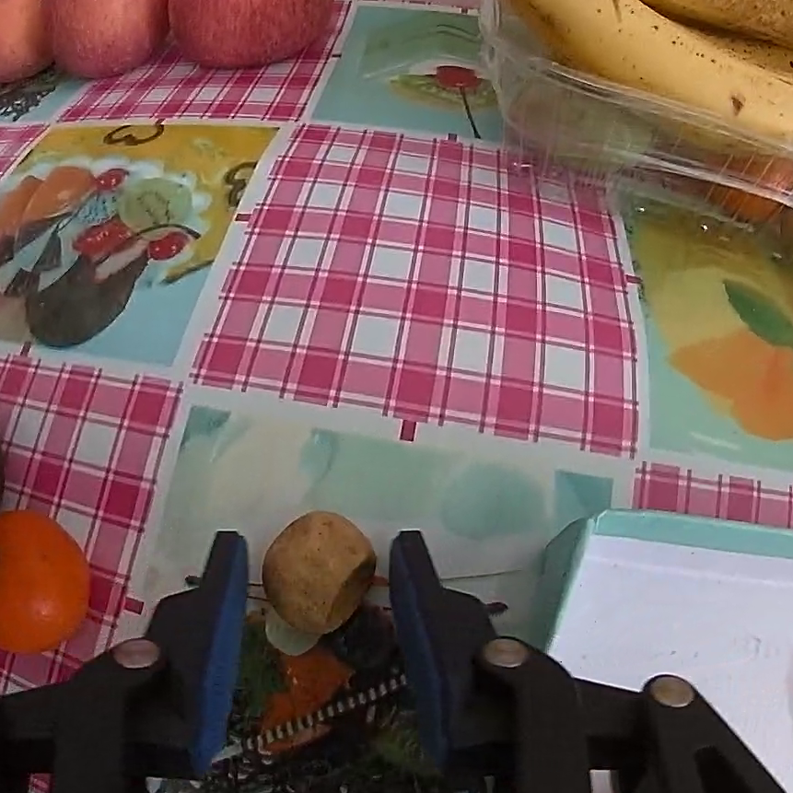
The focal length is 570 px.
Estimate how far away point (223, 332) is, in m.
0.16
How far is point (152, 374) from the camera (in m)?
0.16
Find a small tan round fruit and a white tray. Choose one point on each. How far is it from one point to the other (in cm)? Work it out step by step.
Small tan round fruit: pixel (318, 569), depth ≈ 11.3 cm
White tray: pixel (730, 600), depth ≈ 10.9 cm
Offset across the image ≈ 10.7 cm
Depth offset = 11.3 − 10.9 = 0.4 cm
Distance = √(offset across the image² + depth offset²) = √(10.7² + 0.4²) = 10.7 cm
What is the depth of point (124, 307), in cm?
16.8
